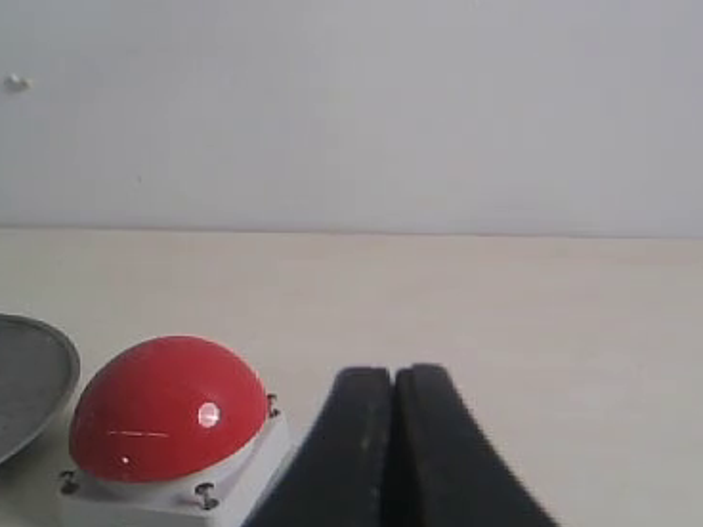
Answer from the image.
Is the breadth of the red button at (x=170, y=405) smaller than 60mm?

No

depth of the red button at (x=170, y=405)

The depth is 422mm.

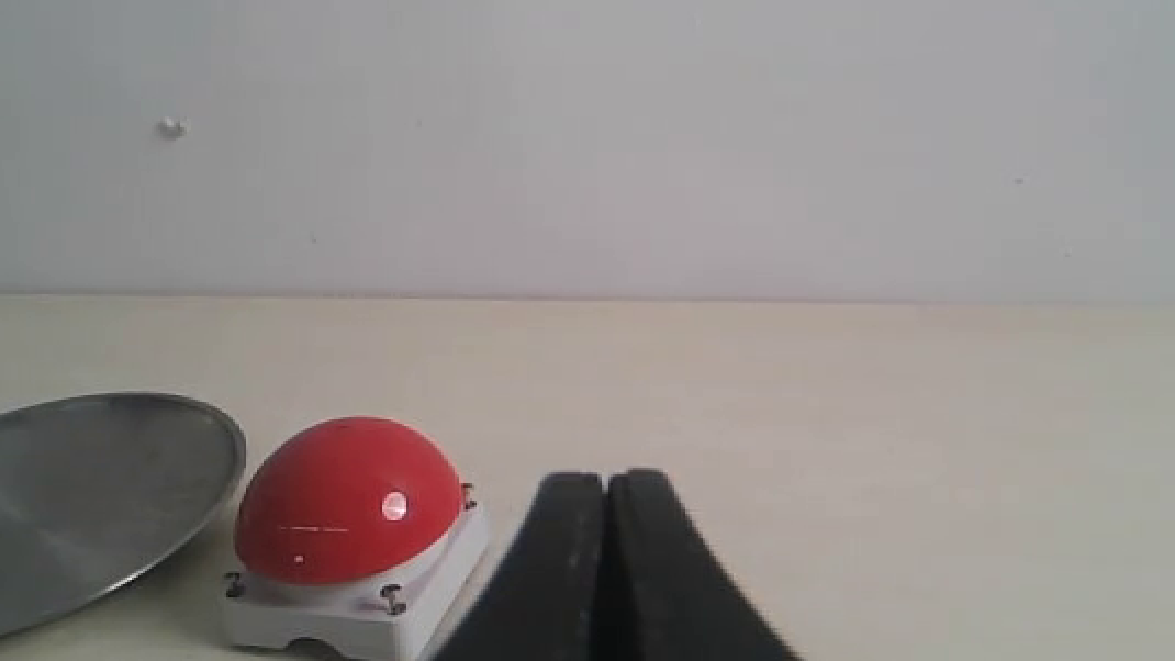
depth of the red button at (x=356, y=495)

The depth is 422mm.

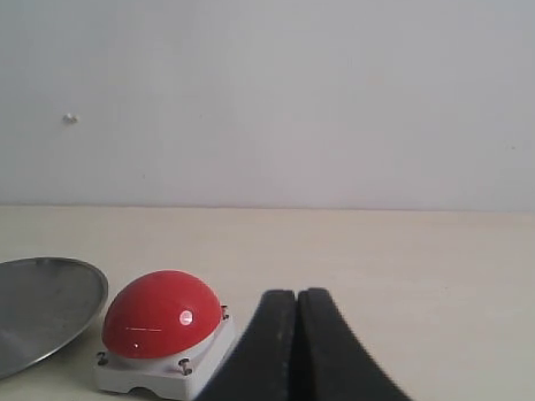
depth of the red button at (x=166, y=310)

The depth is 423mm.

